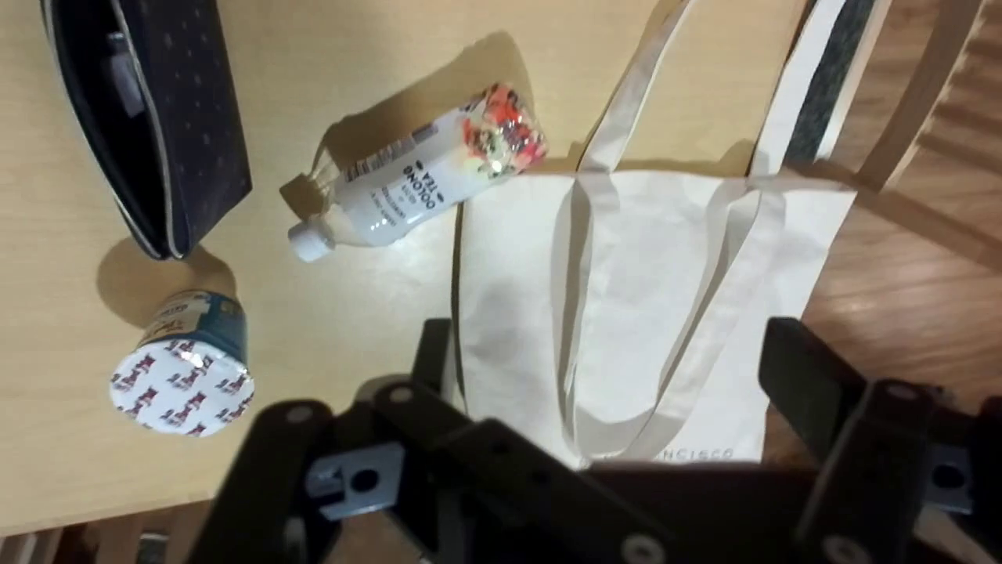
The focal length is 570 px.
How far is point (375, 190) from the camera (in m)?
0.41
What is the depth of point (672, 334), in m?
0.58
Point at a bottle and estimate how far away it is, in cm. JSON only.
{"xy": [481, 143], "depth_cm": 41.5}
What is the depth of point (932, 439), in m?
0.10
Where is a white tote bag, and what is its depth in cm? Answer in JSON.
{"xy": [631, 269], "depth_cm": 55.9}
